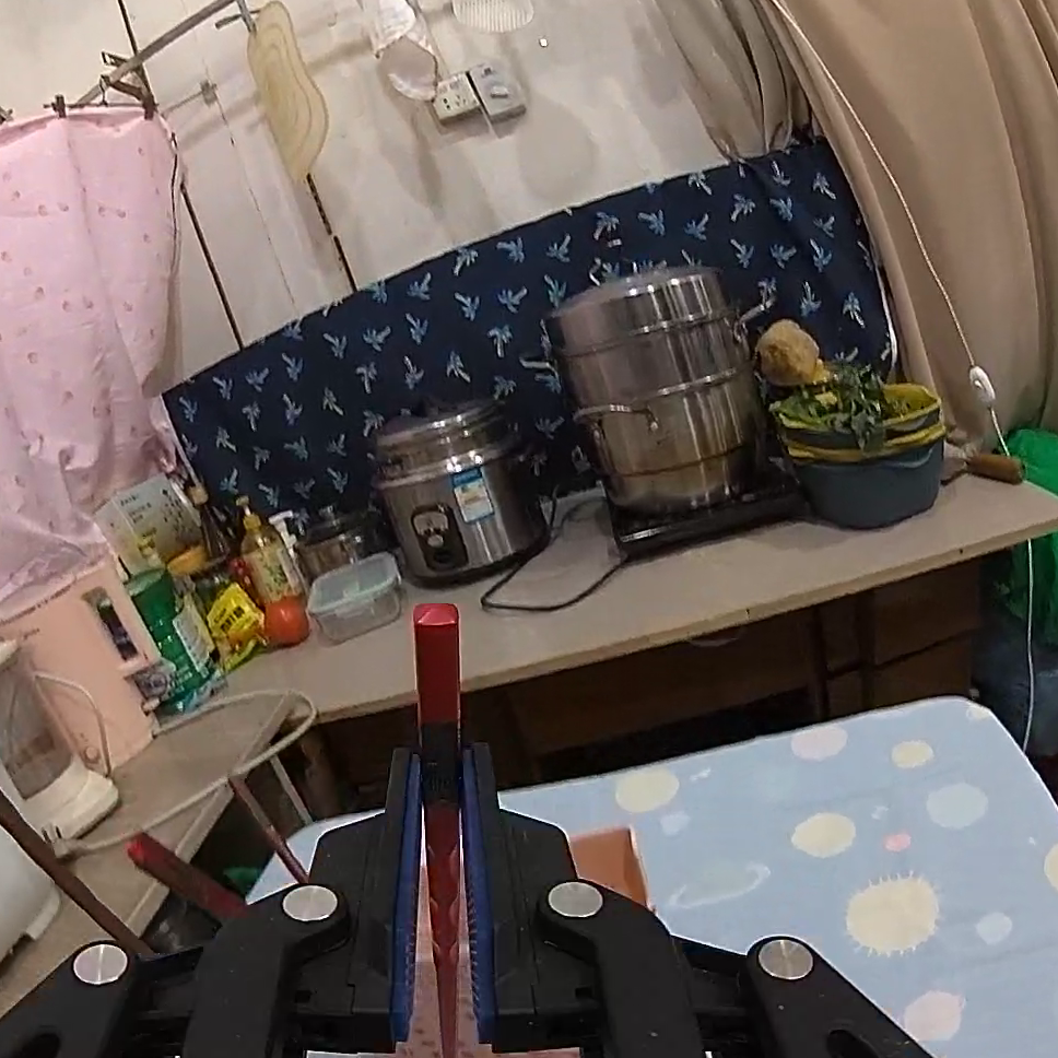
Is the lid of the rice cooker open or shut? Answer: shut
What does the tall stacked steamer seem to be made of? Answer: shiny metal, likely stainless steel
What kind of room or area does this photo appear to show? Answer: a home kitchen area
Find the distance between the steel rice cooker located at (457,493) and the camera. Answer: Roughly 1004 millimetres from the viewpoint.
